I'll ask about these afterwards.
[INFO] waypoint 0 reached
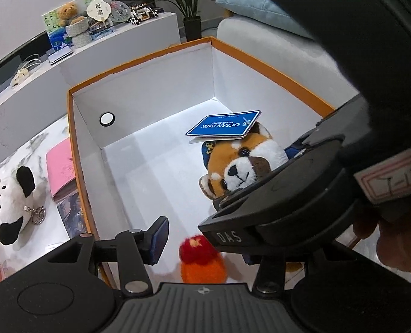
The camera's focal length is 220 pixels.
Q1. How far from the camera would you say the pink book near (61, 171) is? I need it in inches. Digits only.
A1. 10.8

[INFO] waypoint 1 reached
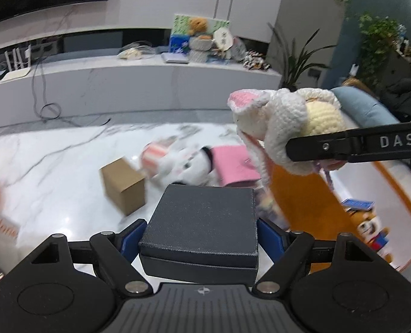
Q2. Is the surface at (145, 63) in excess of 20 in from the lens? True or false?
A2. true

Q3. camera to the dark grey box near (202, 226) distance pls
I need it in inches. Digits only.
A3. 5.0

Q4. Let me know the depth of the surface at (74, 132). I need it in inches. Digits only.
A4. 17.4

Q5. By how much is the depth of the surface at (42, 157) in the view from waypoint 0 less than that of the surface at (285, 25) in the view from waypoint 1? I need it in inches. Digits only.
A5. 42.5

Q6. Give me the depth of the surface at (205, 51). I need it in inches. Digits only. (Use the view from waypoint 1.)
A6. 50.7

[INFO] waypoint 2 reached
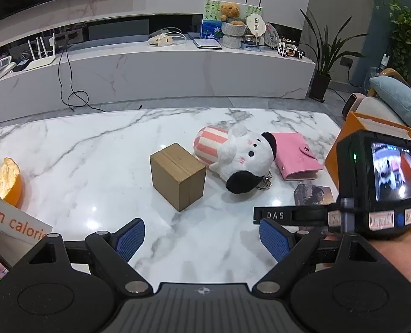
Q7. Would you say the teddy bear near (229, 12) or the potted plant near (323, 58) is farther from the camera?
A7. potted plant

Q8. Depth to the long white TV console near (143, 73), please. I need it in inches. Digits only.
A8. 44.9

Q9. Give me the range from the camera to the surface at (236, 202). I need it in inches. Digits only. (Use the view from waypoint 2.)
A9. 11.9

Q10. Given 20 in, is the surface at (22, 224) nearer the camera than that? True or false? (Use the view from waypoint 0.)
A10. true

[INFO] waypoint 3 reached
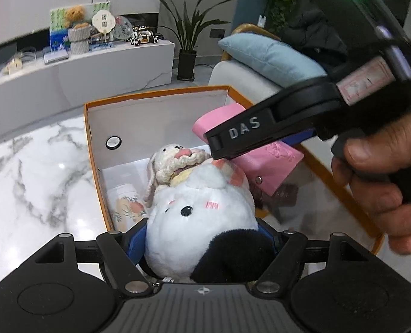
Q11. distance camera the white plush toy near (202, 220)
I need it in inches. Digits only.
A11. 4.4

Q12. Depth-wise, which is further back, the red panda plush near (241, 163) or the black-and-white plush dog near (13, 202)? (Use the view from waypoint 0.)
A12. black-and-white plush dog

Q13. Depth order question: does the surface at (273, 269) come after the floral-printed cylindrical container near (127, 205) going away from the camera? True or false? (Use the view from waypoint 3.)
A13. false

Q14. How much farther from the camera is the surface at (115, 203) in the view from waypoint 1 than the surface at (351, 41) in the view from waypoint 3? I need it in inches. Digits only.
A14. 9.2

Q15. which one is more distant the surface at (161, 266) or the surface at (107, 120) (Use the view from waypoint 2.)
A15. surface at (107, 120)

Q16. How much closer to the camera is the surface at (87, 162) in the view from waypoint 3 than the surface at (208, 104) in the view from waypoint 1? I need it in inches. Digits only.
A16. 44.3

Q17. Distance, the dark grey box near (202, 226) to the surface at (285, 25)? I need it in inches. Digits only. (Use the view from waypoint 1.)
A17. 71.3

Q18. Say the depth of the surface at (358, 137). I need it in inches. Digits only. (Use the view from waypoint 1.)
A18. 3.9

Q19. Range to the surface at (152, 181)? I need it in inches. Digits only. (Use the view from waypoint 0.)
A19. 10.8

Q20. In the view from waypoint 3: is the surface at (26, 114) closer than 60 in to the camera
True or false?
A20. true

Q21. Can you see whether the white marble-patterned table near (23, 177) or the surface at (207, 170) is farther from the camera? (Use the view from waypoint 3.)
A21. white marble-patterned table near (23, 177)

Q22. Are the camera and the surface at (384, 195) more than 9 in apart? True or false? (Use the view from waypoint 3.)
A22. false

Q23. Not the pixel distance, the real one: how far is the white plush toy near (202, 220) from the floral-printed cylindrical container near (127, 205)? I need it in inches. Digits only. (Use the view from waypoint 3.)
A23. 6.3

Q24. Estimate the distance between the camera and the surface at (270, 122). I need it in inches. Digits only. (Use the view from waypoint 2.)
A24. 18.1

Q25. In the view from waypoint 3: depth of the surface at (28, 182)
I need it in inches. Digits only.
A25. 10.4

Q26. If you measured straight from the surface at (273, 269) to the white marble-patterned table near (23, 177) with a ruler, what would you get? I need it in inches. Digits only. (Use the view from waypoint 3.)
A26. 14.6

